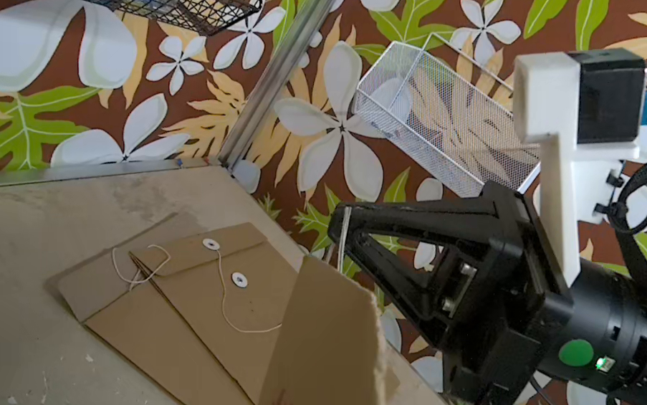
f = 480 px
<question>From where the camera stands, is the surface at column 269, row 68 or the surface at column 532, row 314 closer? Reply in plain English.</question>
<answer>Going with the surface at column 532, row 314.</answer>
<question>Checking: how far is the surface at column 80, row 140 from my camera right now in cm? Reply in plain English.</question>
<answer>It's about 69.9 cm away.</answer>
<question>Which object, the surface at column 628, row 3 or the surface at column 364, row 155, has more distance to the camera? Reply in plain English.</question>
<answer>The surface at column 364, row 155 sits farther back.</answer>
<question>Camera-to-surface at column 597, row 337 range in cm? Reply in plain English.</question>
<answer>About 20.3 cm.</answer>
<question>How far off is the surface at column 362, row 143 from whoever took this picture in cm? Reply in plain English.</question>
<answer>I'd estimate 85.2 cm.</answer>
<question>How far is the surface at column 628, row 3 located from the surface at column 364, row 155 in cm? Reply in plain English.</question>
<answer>roughly 45.0 cm</answer>
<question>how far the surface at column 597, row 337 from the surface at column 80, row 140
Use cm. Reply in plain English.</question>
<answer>Estimated: 68.0 cm.</answer>
